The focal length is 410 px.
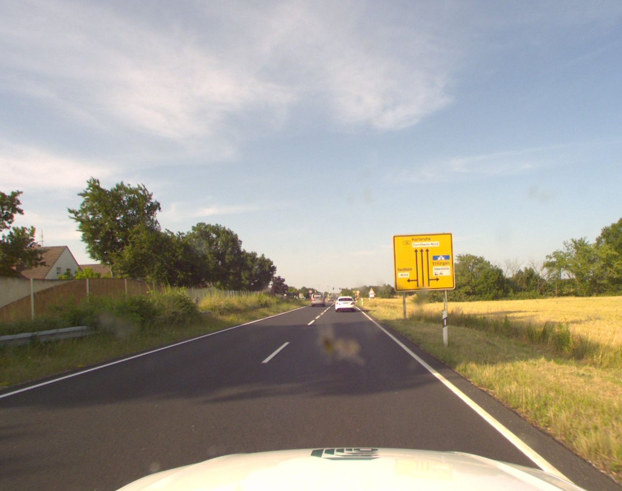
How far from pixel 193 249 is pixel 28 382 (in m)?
65.1

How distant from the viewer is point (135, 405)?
5744 mm

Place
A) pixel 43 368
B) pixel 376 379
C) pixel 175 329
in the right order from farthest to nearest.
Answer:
pixel 175 329 > pixel 43 368 > pixel 376 379

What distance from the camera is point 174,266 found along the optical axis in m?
63.8

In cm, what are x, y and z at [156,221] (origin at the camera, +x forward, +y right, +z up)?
(5650, -2026, 294)

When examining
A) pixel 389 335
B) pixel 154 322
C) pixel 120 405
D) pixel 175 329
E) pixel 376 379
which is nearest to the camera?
pixel 120 405

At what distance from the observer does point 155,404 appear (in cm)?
584

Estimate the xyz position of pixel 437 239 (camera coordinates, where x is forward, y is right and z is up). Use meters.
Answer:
(23.57, 7.40, 0.29)

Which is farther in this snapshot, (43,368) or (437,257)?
(437,257)

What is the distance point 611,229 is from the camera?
76.5 m

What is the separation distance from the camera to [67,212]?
49.6m

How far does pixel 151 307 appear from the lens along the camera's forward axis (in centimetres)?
1700

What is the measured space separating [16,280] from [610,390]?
103 feet

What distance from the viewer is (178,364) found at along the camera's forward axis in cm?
922

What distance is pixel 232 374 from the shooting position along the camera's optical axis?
312 inches

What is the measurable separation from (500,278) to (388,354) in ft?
186

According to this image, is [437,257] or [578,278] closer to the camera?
[437,257]

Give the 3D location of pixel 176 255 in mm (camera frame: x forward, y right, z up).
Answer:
(63024, -19810, -1749)

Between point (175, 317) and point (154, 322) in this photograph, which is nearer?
point (154, 322)

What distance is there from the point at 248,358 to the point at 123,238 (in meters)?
45.6

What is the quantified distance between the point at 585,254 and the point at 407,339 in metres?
65.0

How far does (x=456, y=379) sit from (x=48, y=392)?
270 inches

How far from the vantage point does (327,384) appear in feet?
22.0
